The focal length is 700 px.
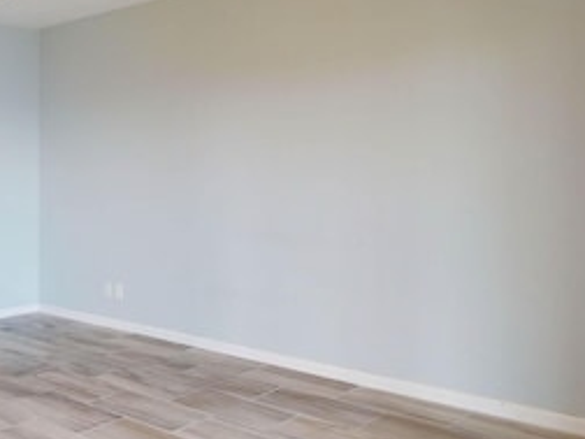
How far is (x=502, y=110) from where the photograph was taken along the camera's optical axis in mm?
3687

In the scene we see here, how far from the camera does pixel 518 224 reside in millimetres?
3681

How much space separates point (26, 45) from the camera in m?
5.78

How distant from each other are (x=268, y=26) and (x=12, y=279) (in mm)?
3108

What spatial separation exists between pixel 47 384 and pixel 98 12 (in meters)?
2.96

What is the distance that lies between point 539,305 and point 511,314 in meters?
0.14

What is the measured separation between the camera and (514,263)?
371 cm

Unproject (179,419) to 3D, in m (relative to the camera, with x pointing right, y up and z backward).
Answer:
(-0.58, -0.99, -3.55)

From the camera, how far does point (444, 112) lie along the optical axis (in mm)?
3853

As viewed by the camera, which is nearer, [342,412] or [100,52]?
[342,412]

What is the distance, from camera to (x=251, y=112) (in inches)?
181

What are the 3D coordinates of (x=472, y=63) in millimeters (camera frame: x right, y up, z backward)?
(888, 802, -3756)

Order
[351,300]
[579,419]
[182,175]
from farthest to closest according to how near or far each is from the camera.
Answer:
[182,175] → [351,300] → [579,419]

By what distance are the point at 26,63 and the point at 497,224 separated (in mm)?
4130

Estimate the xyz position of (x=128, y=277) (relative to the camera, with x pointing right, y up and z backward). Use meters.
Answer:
(-1.27, -0.45, -5.34)

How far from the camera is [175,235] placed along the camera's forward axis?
506cm

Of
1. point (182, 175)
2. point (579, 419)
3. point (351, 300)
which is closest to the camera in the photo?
point (579, 419)

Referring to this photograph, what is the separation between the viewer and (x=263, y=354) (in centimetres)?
464

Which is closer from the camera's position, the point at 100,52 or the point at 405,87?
the point at 405,87

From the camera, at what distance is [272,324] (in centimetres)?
459

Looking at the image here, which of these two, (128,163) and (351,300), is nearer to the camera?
(351,300)

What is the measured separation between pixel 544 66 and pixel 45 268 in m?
4.25

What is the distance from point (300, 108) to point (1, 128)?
2795mm
